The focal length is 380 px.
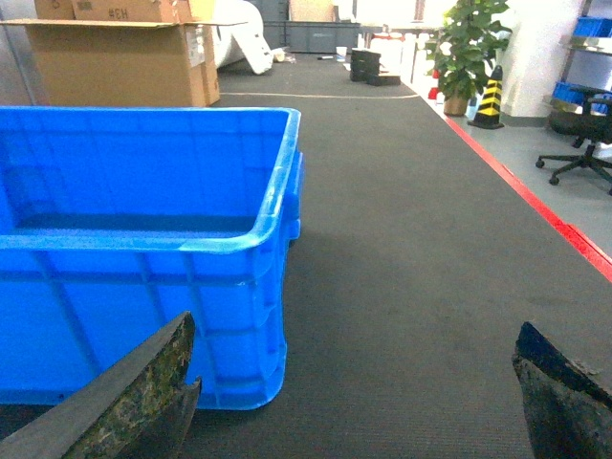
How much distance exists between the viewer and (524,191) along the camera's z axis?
0.686m

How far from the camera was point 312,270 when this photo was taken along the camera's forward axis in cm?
47.2

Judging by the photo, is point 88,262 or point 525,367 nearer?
point 525,367

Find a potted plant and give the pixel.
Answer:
[469,49]

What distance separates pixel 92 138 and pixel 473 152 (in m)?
0.761

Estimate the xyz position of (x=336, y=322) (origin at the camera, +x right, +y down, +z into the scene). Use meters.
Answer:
(0.024, 0.087, 0.394)

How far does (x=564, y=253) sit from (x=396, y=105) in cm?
88.3

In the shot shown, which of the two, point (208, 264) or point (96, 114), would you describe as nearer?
point (208, 264)

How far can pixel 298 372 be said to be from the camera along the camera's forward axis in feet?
1.113

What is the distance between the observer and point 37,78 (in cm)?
121.2

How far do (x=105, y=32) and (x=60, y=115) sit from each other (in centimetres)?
67.1

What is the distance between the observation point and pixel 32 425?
64mm

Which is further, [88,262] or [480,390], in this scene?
[480,390]

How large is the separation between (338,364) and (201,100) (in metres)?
1.043

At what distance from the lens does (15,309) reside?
249mm

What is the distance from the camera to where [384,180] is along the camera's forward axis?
2.418ft

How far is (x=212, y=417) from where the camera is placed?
305 millimetres

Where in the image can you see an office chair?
(583, 163)

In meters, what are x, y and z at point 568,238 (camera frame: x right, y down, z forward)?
(0.362, 0.001, 0.540)

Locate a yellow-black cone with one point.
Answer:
(490, 96)
